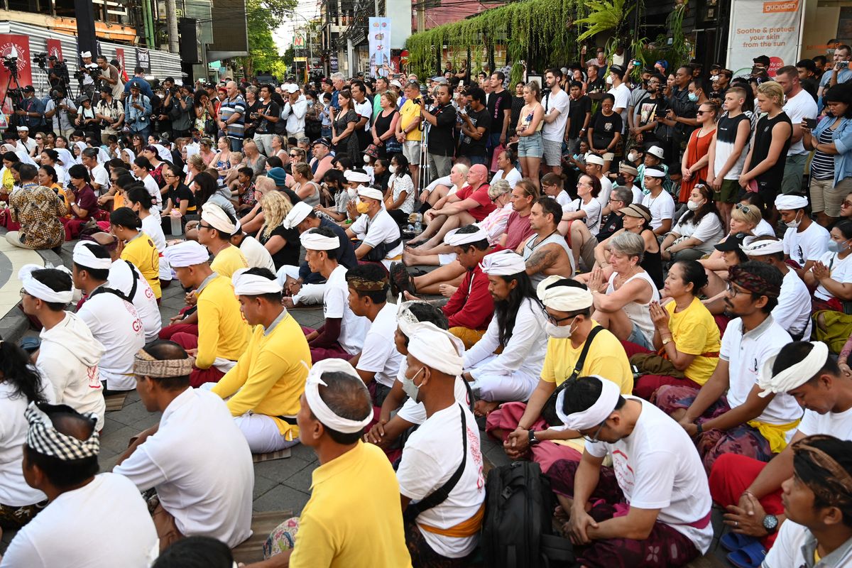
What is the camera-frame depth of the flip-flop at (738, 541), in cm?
355.1
